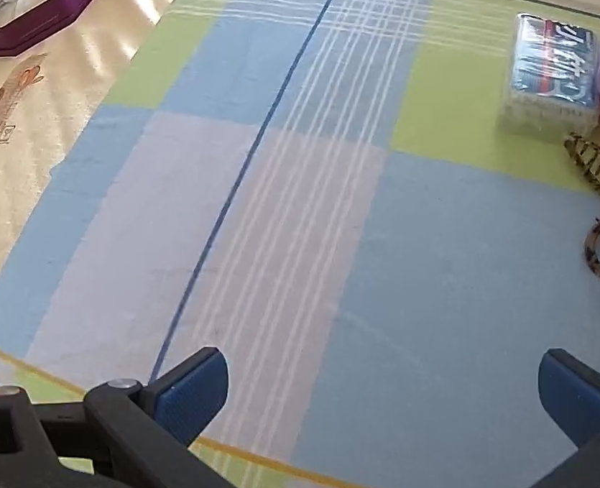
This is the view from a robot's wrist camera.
Could you estimate how far the spot at pixel (473, 349) is from the camera? (Unit: centimeters) Digits only. Answer: 22.9
Tell me the distance between the camera and the spot at pixel (548, 185). (Unit: centimeters) Digits only. Answer: 26.3
What is the distance between the spot at pixel (213, 39) and the spot at pixel (446, 169), measured point to point? (Unit: centimeters) Digits only. Answer: 19.3
Which lies at a shorter distance from the camera: the spot at pixel (446, 169) or the spot at pixel (213, 39)? Answer: spot at pixel (446, 169)
Check: the spot at pixel (167, 320) nearer than 60 centimetres to camera? True or false? Answer: true
What is the depth value of the spot at pixel (105, 45)? (Unit: centimeters) Digits only. Answer: 80.7
Estimate how far from the lens the spot at pixel (532, 250) is. (Unit: centimeters) Digits only. Answer: 24.7
